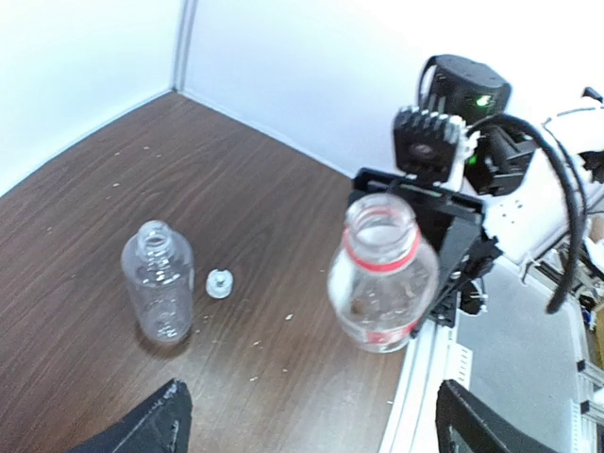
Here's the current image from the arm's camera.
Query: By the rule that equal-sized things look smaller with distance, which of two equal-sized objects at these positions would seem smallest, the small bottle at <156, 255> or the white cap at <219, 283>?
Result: the white cap
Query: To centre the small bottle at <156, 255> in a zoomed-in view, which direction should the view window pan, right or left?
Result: left
